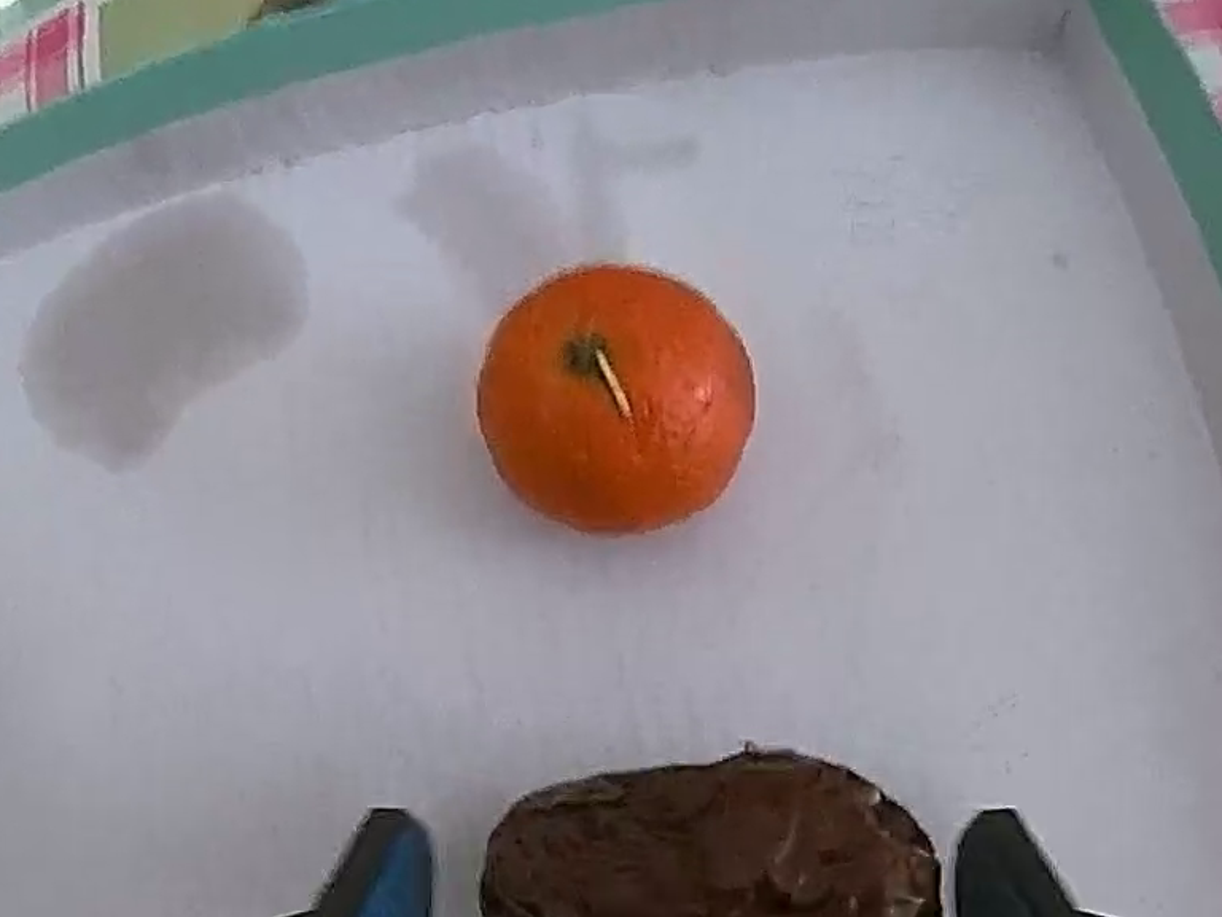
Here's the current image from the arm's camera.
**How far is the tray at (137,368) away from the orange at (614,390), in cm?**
About 9.6 centimetres

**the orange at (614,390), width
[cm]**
About 3.5 centimetres

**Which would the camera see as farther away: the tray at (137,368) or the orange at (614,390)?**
The tray

